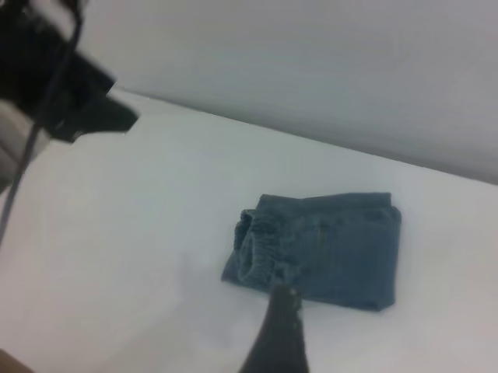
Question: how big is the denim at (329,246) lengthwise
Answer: 25.4 cm, roughly.

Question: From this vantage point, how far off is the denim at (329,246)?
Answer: About 71.5 cm.

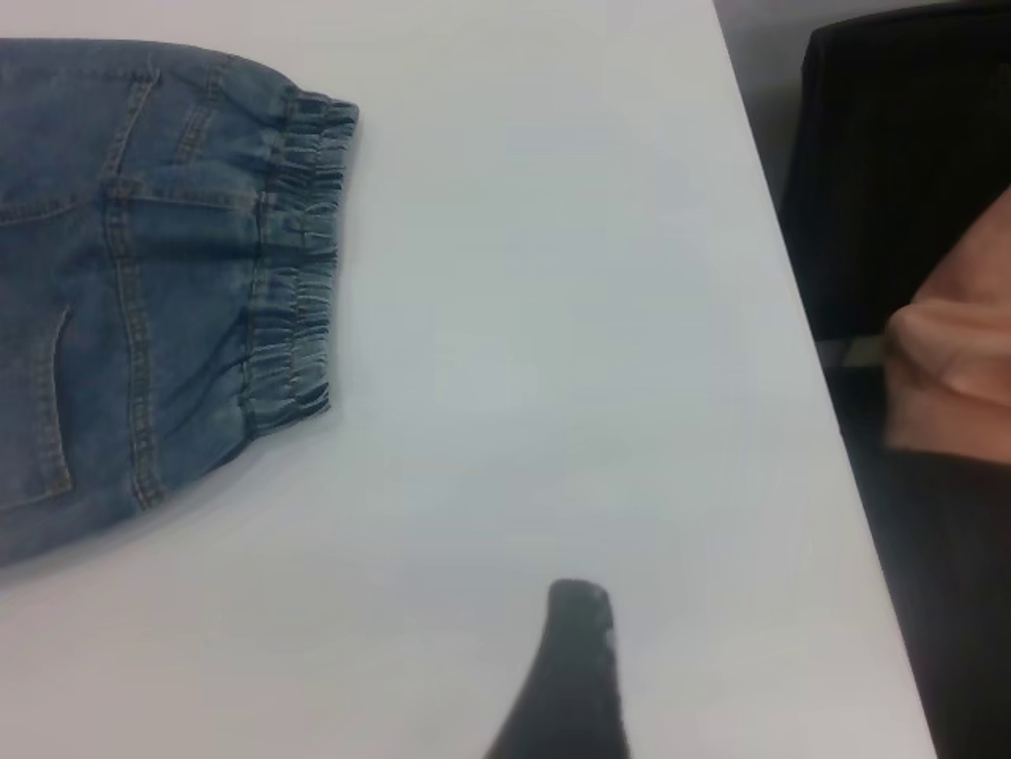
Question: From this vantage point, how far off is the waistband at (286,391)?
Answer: About 45.0 cm.

